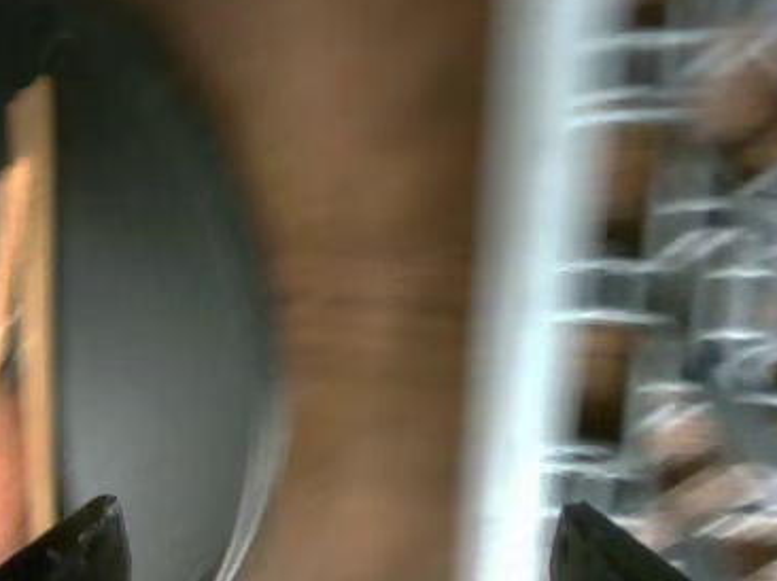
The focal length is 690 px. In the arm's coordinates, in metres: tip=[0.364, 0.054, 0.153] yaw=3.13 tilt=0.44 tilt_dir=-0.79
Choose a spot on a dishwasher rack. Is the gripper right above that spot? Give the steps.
Dishwasher rack: pixel (763, 272)
Going straight down, the gripper lands at: (474, 326)
Error right in the picture ≈ 0.086 m
Error up in the picture ≈ 0.025 m
Picture right, in the arm's axes = (cos(yaw), sin(yaw)) = (cos(3.13), sin(3.13)) = (-1.000, 0.012)
Picture up, in the arm's axes = (-sin(yaw), cos(yaw)) = (-0.012, -1.000)
Move = error right · picture right + error up · picture up = 0.086 · (-1.000, 0.012) + 0.025 · (-0.012, -1.000) = (-0.086, -0.024) m
New position = tip + move = (0.364, 0.054) + (-0.086, -0.024) = (0.278, 0.030) m
Distance to move = √((-0.086)² + (-0.024)²) = 0.089 m
Lined up (within 0.02 m)? 0.089 ≥ 0.02, so no
